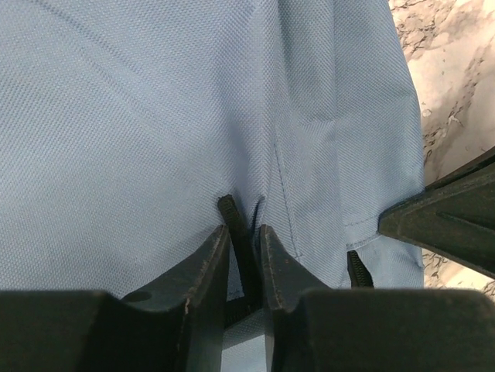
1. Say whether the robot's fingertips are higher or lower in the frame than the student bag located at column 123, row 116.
Lower.
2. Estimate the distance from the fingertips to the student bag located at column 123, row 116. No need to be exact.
About 7cm.
